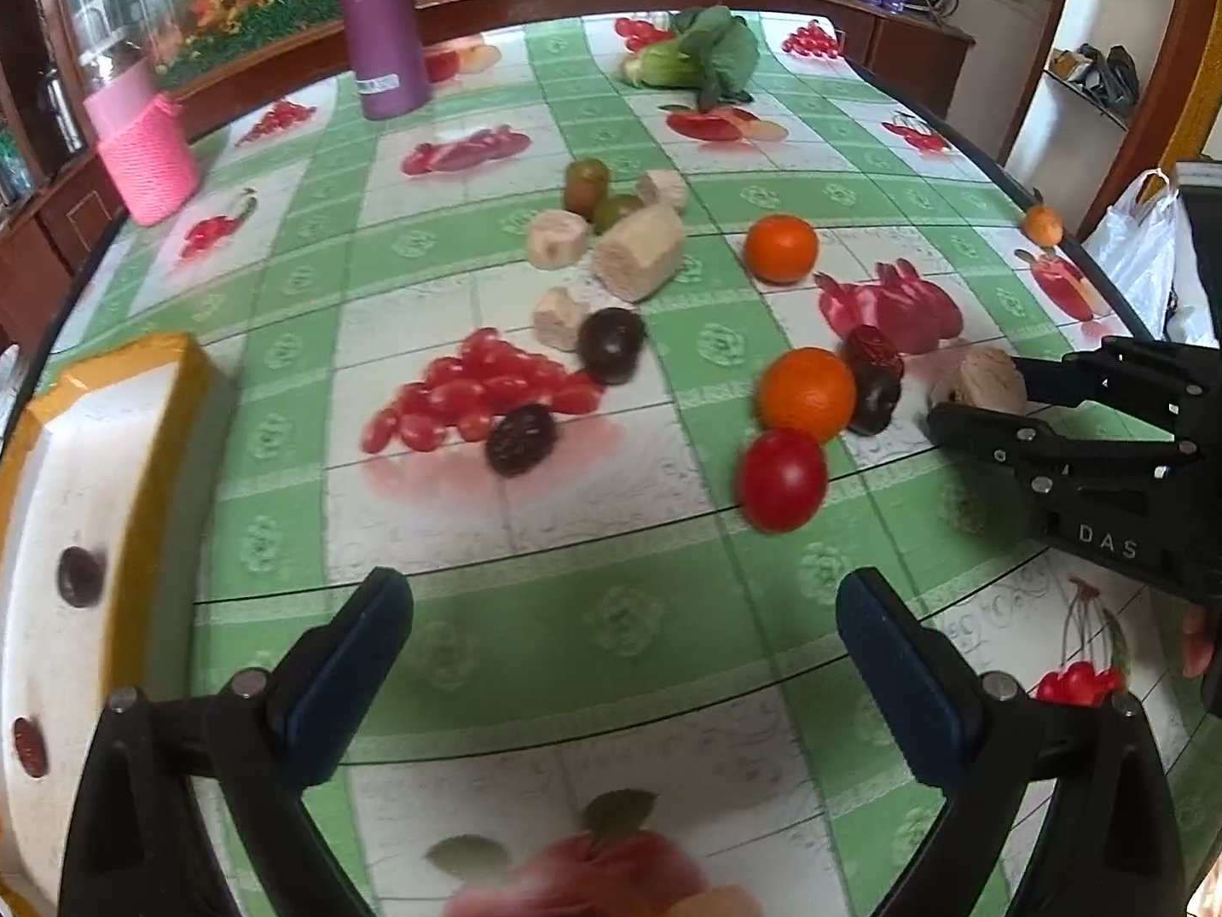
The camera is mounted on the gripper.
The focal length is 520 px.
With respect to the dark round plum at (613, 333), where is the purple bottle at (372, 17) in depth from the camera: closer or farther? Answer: Farther
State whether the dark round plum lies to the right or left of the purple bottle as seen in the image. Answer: Right
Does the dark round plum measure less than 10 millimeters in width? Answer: No
